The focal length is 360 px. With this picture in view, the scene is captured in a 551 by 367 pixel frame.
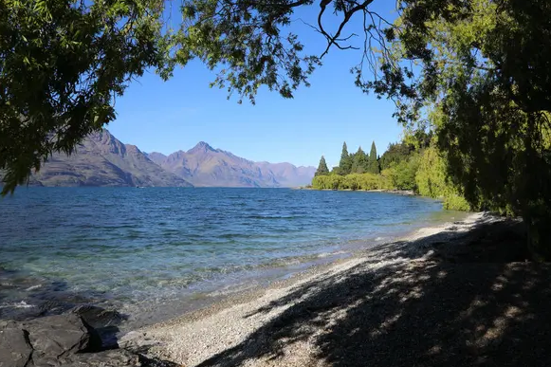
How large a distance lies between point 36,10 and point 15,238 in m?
27.2

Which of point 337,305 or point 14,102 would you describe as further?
point 337,305

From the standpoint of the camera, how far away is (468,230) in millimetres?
17006

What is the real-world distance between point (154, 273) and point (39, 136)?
42.8 feet

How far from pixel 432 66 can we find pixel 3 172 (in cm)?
951

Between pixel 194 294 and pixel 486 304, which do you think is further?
pixel 194 294

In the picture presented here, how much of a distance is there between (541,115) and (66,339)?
1159cm

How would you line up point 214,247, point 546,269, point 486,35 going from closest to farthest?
1. point 546,269
2. point 486,35
3. point 214,247

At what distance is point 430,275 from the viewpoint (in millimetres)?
7533

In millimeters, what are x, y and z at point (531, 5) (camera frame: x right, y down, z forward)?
(4809, -3348, 6720)

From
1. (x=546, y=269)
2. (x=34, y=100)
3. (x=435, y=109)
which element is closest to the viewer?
(x=34, y=100)

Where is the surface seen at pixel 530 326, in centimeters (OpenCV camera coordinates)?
(346, 194, 486)

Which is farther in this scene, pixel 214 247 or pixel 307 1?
pixel 214 247

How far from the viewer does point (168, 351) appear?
7265 millimetres

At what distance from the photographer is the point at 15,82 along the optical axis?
2.64m

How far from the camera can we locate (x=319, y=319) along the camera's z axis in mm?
6846

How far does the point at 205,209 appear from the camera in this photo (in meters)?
58.6

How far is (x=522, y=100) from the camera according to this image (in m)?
7.59

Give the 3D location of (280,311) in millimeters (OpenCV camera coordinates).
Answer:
(109, 2945, 8246)

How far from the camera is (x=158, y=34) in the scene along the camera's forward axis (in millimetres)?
7535

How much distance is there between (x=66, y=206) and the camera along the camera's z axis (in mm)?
58269

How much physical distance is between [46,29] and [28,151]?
0.98 metres

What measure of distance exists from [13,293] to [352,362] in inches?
487
